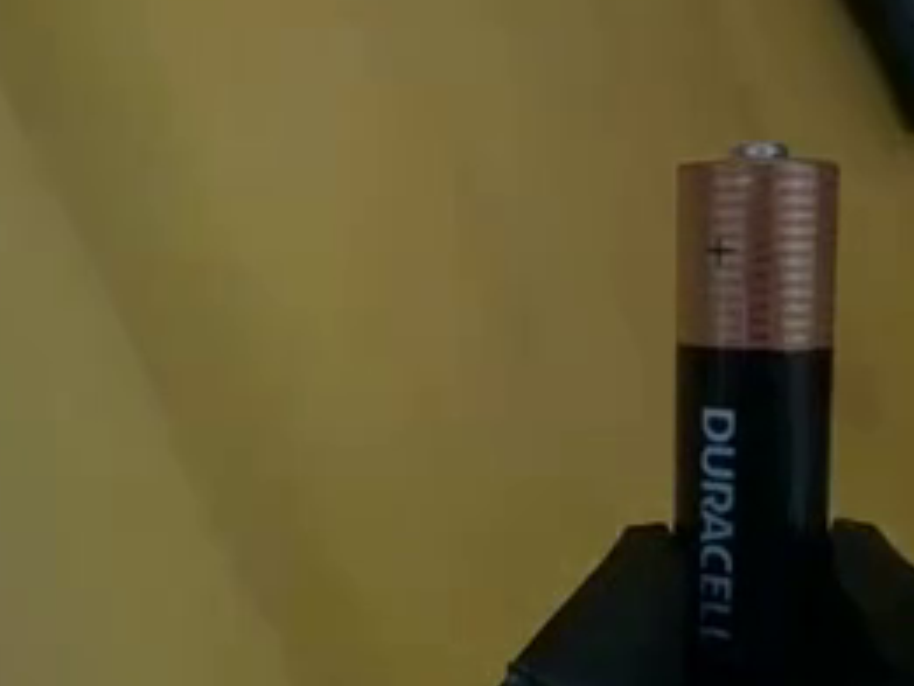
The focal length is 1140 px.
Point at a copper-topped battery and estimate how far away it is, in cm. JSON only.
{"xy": [754, 421], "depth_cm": 9.1}
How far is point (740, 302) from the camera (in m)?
0.09
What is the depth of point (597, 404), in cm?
13.9
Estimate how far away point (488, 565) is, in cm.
13.9
